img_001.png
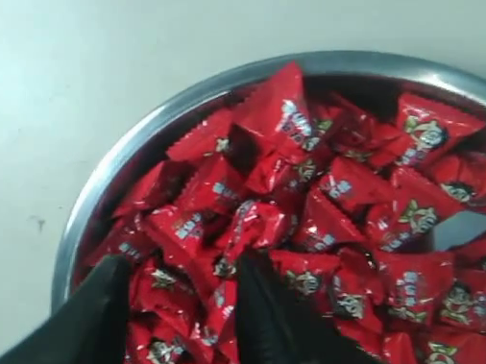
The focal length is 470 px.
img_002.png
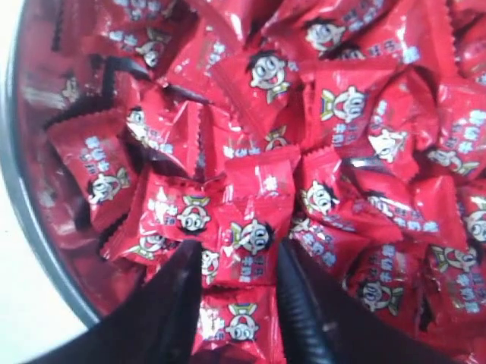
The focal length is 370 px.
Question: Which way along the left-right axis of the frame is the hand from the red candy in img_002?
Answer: Right

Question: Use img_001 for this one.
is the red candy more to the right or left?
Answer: Right

